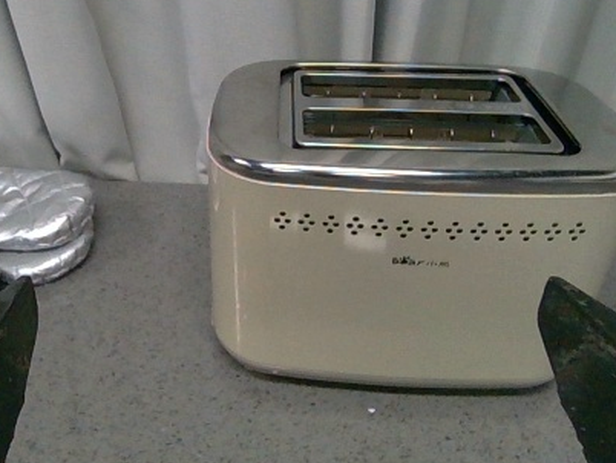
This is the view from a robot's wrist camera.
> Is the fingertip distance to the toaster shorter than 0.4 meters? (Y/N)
Y
